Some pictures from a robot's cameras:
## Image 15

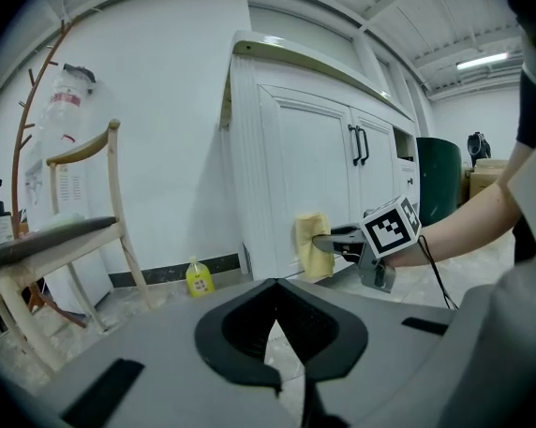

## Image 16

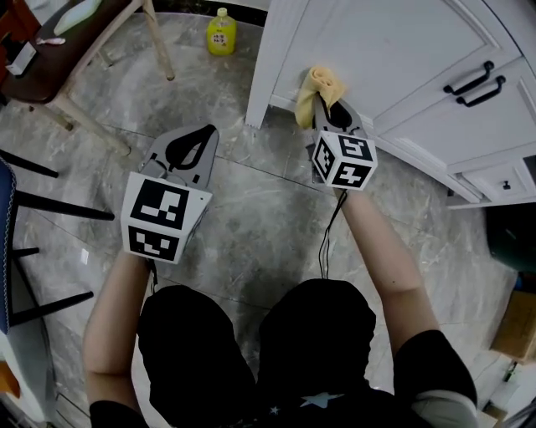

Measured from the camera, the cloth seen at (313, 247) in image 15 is 30.4cm away.
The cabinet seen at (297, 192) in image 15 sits 30.6cm from the camera.
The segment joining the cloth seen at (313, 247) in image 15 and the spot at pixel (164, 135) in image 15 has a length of 84.2cm.
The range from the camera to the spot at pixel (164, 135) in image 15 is 58.1cm.
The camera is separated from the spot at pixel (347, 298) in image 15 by 7.0cm.
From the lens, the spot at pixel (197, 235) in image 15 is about 69.4cm away.
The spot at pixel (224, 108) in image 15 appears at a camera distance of 44.9cm.
